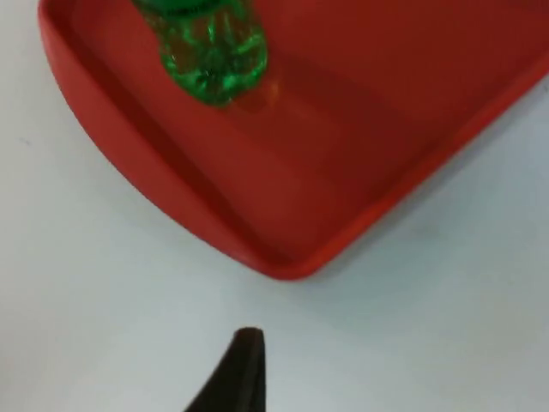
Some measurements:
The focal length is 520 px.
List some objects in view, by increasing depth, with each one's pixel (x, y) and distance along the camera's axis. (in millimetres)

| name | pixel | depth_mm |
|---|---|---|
| green plastic bottle | [215, 51] | 289 |
| red tray | [358, 102] | 322 |

